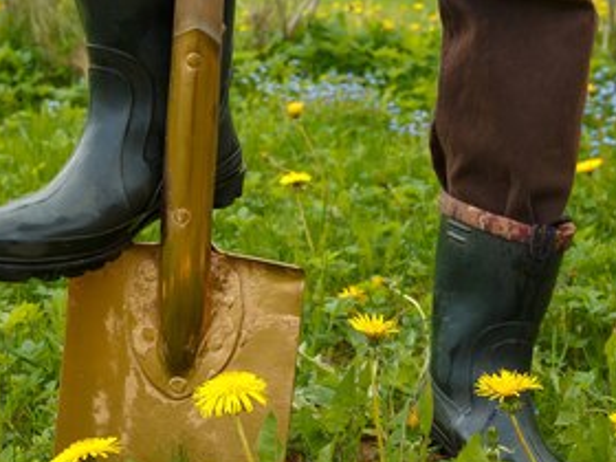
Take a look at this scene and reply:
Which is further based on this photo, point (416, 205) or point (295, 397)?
point (416, 205)

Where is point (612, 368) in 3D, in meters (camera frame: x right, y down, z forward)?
(0.42, 0.19, 2.00)

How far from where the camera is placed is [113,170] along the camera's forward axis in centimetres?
168

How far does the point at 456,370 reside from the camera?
1.78 metres

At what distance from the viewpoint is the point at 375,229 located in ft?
8.87

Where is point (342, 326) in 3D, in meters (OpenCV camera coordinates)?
(0.05, 0.15, 2.30)

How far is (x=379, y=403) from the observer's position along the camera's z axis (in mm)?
1876

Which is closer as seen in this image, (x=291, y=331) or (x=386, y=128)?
(x=291, y=331)

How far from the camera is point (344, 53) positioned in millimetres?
5403

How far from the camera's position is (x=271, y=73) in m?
5.05

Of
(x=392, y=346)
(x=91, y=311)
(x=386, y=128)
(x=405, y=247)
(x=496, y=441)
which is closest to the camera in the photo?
(x=496, y=441)

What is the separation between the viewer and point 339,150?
3.64 meters

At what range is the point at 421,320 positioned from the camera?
228cm

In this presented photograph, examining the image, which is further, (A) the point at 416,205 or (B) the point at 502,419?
(A) the point at 416,205

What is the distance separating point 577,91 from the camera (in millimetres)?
1746

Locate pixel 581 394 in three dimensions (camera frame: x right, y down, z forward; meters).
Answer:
(0.38, 0.22, 1.98)

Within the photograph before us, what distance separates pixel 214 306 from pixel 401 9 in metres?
7.15

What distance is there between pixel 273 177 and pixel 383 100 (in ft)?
3.97

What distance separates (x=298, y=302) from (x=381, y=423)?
216 millimetres

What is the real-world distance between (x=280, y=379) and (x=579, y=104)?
1.62 feet

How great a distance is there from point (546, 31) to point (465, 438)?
0.50 metres

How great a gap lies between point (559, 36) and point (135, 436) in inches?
27.3

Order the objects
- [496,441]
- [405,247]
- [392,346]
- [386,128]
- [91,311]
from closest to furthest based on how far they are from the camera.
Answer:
[496,441]
[91,311]
[392,346]
[405,247]
[386,128]
